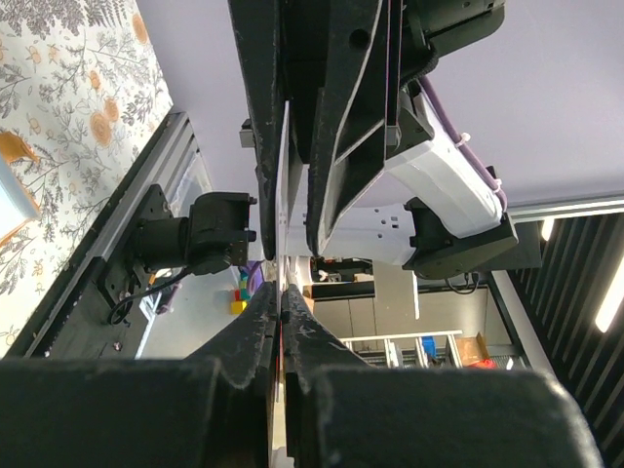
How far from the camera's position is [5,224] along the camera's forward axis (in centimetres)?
28.8

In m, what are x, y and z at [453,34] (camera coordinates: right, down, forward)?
(0.085, -0.121, 0.260)

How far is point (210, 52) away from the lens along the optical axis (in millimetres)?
668

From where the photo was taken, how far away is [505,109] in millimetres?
735

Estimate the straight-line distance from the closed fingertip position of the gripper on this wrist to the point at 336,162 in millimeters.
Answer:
52

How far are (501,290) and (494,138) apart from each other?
4010 mm

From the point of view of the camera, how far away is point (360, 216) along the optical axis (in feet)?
1.634

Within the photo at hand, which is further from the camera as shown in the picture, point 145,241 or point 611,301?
point 611,301

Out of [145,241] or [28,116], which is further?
[145,241]

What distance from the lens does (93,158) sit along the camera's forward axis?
446 mm

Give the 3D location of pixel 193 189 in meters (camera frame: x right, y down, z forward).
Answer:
(-0.210, -0.078, 0.727)

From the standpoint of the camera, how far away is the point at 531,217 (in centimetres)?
84.7

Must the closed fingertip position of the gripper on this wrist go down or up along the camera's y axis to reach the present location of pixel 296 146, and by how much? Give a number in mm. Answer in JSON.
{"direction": "up", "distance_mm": 59}

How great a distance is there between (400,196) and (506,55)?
289mm

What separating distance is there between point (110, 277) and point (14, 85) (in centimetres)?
20.3

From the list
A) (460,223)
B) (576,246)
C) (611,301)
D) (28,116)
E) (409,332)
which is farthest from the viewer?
(409,332)

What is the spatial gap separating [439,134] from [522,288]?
4642 mm

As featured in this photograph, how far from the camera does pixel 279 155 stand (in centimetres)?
15.3

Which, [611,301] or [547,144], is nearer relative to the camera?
[547,144]

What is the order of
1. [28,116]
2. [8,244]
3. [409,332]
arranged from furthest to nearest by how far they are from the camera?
[409,332] > [28,116] > [8,244]

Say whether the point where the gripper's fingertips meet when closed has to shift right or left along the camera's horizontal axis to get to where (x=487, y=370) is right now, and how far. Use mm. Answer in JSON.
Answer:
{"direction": "right", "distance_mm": 27}

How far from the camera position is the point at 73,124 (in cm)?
41.7

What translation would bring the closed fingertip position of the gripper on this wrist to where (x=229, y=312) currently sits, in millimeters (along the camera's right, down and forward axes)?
(-158, 141, 700)

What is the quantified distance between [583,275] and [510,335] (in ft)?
2.951

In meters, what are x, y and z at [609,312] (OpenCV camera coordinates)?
(2.412, 0.639, 3.538)

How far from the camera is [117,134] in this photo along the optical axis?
502 mm

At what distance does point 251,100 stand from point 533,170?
0.794 metres
